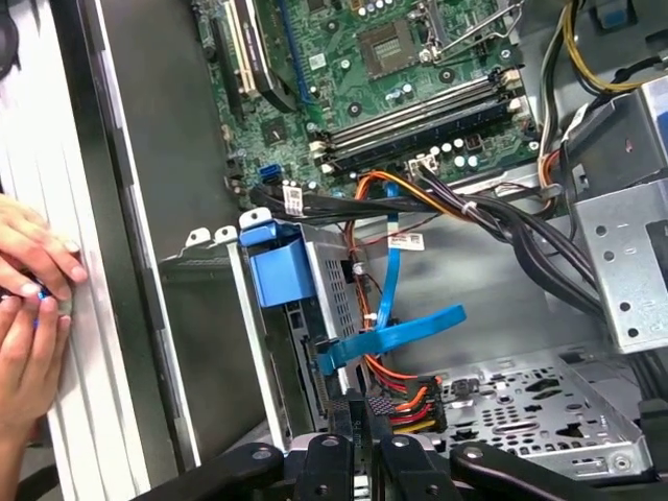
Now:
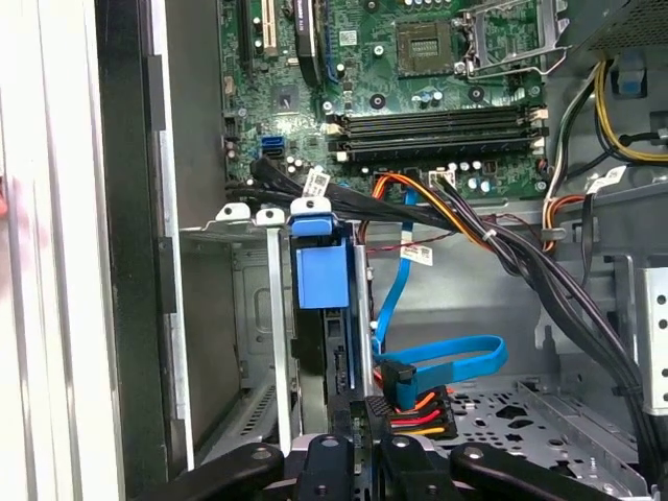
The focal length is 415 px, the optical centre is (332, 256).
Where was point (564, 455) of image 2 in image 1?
[579, 418]
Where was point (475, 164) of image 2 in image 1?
[457, 142]
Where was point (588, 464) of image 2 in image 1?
[599, 424]
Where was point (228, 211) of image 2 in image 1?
[193, 237]
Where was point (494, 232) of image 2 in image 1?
[473, 203]
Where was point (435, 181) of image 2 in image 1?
[416, 168]
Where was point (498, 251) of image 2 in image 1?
[479, 221]
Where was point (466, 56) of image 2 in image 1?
[427, 44]
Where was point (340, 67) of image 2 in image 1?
[313, 89]
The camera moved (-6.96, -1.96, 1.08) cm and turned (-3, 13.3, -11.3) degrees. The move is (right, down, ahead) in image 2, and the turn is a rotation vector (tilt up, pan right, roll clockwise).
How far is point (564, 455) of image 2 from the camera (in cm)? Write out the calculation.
Match in image 1: (579, 418)
Lens distortion: small
With the camera's turn undone = (579, 418) rotated by (3, -13.3, 11.3) degrees = (430, 411)
Parallax in x = 430 - 564 = -134 px
Pixels from centre = 430 - 332 = 98 px
Depth = (focal length * move right - pixels from centre * move ahead) / parallax = (415 * (-6.96) - 98 * 1.08) / (-134) = (-2888.4 - 105.84) / (-134) = -2994.24 / (-134) = 22.3 cm
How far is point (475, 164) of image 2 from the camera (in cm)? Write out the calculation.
Match in image 1: (457, 142)
Lens distortion: small
With the camera's turn undone = (457, 142) rotated by (3, -13.3, 11.3) degrees = (380, 141)
Parallax in x = 380 - 475 = -95 px
Pixels from centre = 380 - 332 = 48 px
Depth = (focal length * move right - pixels from centre * move ahead) / parallax = (415 * (-6.96) - 48 * 1.08) / (-95) = (-2888.4 - 51.84) / (-95) = -2940.24 / (-95) = 30.9 cm
